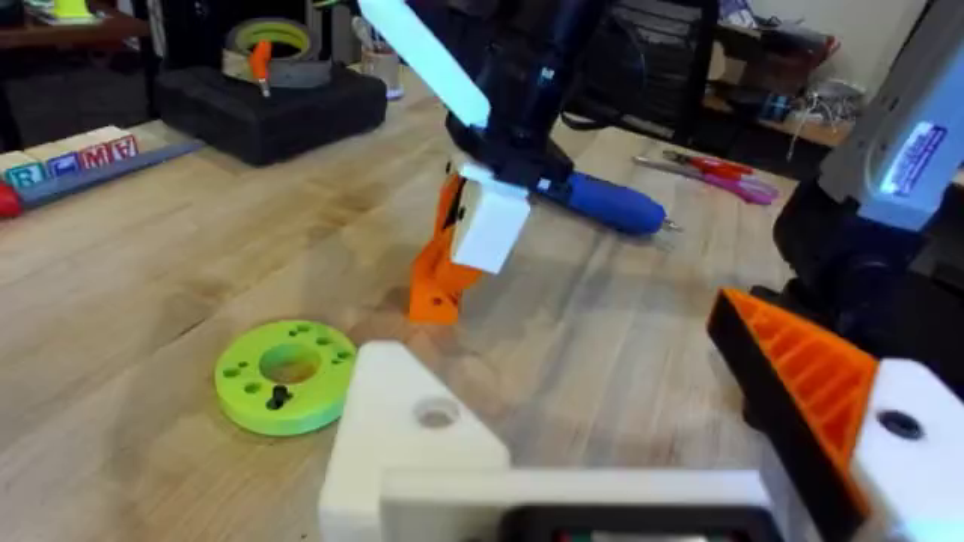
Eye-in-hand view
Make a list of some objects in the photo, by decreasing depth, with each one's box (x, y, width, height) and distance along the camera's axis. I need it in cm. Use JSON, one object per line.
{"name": "tape roll", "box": [223, 18, 107, 71], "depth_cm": 64.3}
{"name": "blue screwdriver", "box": [535, 172, 146, 63], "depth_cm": 59.5}
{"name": "black case", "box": [157, 65, 230, 101], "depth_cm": 58.3}
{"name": "lime green plastic ring", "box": [214, 321, 143, 114], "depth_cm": 36.0}

